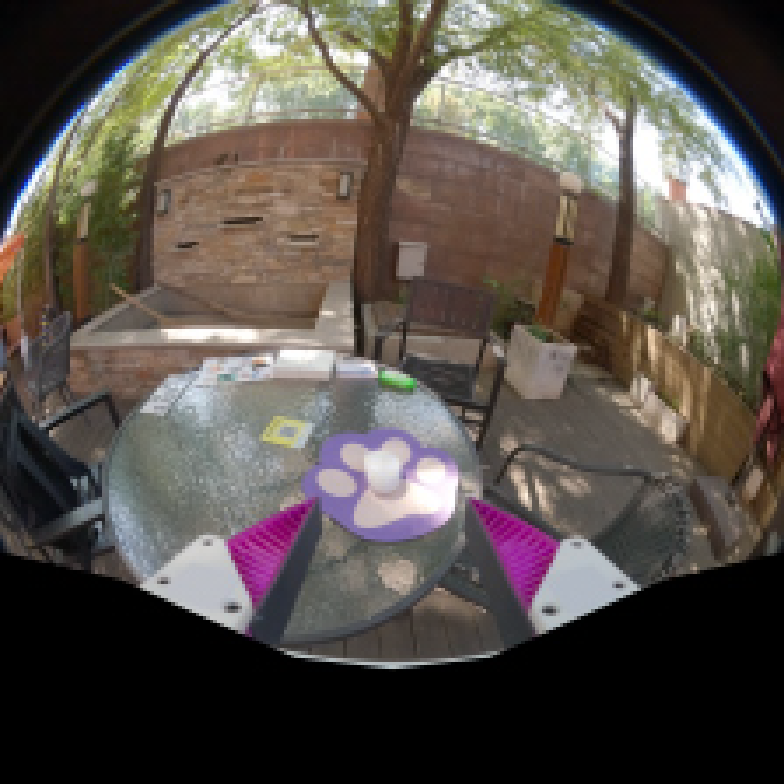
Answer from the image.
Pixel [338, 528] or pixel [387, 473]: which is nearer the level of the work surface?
Pixel [338, 528]
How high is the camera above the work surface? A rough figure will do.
38 centimetres
